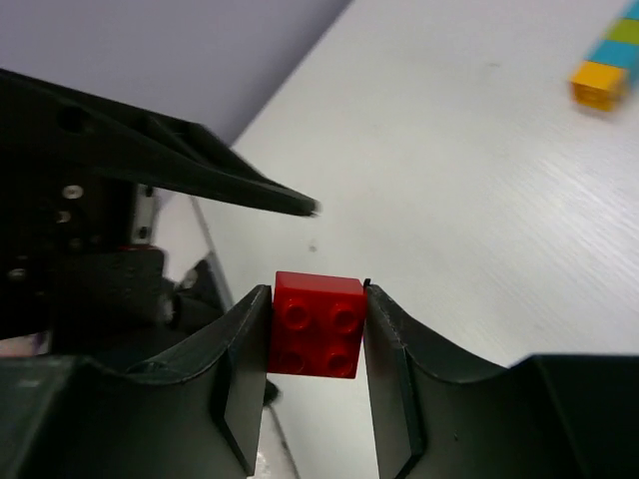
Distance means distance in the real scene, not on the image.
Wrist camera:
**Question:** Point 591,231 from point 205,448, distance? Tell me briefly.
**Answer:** I'd say 32.6 centimeters.

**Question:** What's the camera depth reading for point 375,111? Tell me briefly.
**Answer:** The camera is 48.5 centimeters from point 375,111.

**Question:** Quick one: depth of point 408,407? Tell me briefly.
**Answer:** Estimated at 6.9 centimeters.

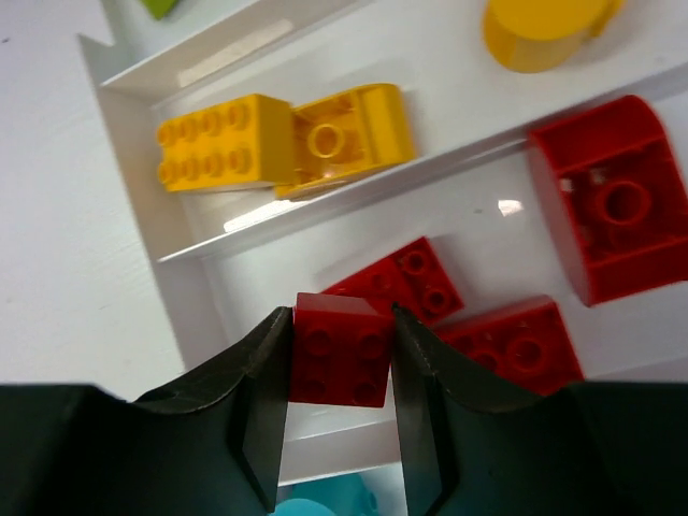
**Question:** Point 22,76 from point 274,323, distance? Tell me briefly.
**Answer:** I'd say 22.3 centimeters.

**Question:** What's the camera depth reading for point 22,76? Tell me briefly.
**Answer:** The camera is 23.1 centimeters from point 22,76.

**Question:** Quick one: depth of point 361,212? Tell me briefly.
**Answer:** Estimated at 18.4 centimeters.

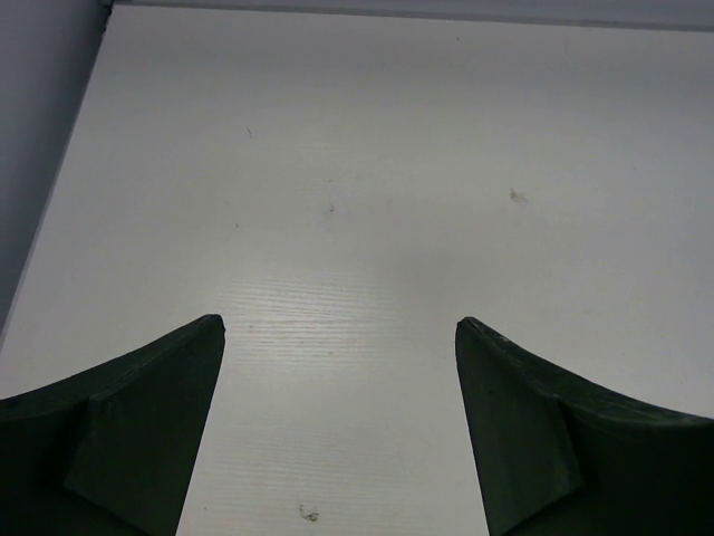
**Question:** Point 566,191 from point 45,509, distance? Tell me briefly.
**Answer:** I'd say 48.9 centimeters.

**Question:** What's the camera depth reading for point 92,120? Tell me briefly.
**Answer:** The camera is 48.1 centimeters from point 92,120.

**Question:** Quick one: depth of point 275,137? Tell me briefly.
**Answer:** Estimated at 47.3 centimeters.

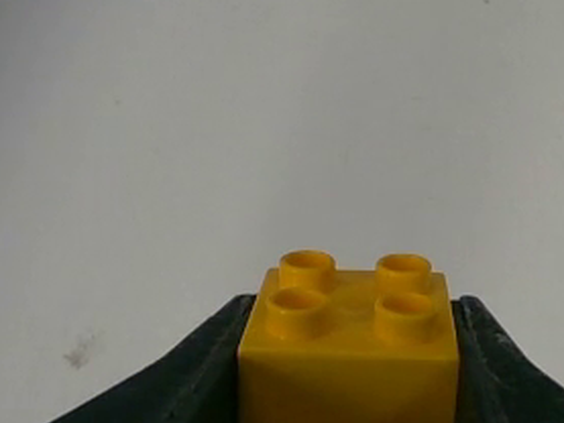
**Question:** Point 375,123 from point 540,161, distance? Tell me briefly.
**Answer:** I'd say 8.3 centimeters.

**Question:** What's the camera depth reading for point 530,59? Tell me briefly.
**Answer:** The camera is 35.5 centimeters from point 530,59.

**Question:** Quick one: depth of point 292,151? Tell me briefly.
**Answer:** Estimated at 39.9 centimeters.

